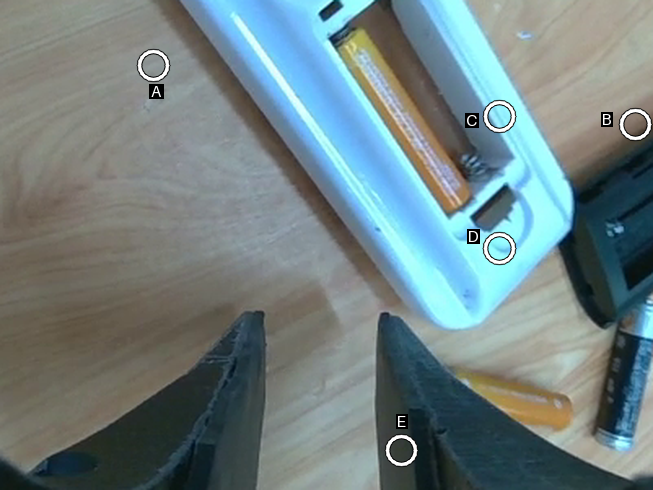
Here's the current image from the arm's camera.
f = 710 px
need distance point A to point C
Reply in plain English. 0.07 meters or so.
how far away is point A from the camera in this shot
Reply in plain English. That's 0.14 meters.
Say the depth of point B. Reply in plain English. About 0.19 meters.
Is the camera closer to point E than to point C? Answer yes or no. Yes
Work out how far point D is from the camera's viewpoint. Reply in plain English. About 0.15 meters from the camera.
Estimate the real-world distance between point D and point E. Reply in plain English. Around 0.07 meters.
